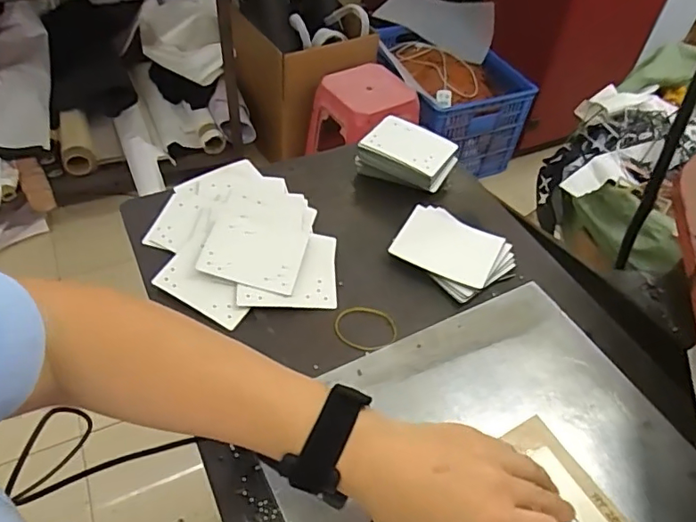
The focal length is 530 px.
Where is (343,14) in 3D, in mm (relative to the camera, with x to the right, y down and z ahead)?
(-16, -893, 1922)

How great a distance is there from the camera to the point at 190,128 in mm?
1932

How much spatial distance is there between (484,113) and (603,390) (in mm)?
1737

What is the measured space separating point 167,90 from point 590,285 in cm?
180.0

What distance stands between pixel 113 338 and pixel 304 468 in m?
0.139

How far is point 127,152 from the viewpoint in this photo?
181.6 cm

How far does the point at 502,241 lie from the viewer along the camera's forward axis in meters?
0.594

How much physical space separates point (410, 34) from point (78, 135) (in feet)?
4.569

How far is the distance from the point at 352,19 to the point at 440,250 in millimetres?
1611

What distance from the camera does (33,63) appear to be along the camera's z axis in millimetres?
1855

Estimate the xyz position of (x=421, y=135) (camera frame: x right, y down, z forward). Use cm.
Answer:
(9.2, -15.7, 66.5)

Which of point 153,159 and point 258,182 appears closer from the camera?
point 258,182

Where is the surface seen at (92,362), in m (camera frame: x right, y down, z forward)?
(-0.153, 0.060, 0.317)

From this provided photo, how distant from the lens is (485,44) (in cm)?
221.4

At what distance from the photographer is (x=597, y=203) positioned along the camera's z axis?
107.9 centimetres

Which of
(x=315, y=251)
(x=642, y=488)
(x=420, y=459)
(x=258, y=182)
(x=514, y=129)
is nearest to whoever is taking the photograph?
(x=420, y=459)

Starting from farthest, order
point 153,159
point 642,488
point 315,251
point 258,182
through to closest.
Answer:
point 153,159 > point 258,182 > point 315,251 > point 642,488

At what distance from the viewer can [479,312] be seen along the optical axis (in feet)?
1.700

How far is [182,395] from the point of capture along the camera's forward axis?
0.317m

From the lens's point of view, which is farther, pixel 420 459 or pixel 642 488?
pixel 642 488

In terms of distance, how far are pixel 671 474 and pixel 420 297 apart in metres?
0.264

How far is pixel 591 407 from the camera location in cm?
46.1

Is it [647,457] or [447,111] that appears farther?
[447,111]
